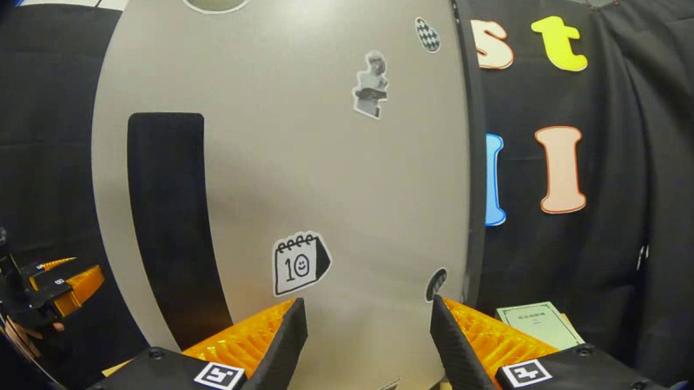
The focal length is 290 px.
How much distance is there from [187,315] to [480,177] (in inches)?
12.56

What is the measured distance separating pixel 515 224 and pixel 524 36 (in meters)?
0.71

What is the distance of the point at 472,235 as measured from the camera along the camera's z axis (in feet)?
1.03

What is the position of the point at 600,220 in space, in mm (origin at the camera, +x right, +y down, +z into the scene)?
(779, 98, 589)

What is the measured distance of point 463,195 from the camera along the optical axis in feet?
0.97

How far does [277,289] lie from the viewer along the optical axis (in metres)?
0.15

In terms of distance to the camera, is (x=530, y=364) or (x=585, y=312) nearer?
(x=530, y=364)

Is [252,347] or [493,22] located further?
[493,22]

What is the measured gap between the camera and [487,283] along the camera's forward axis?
29.38 inches

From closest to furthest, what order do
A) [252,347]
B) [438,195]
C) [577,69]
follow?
[252,347] < [438,195] < [577,69]

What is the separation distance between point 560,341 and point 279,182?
24.56 inches

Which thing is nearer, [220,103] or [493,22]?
[220,103]

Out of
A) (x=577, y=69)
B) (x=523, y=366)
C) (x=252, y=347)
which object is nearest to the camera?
(x=523, y=366)

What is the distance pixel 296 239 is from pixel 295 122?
76mm

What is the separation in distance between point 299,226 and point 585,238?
904 millimetres

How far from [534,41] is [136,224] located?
1056 millimetres

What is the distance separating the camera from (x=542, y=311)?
0.51m

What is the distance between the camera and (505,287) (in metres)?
0.73

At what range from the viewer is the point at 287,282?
0.16m

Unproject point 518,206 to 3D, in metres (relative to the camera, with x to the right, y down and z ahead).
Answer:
(0.498, 0.041, 0.696)

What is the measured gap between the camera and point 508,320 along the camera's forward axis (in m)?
0.52

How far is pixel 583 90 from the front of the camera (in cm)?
57.9

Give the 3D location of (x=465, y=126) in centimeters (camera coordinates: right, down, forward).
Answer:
(13.6, -8.9, 29.0)
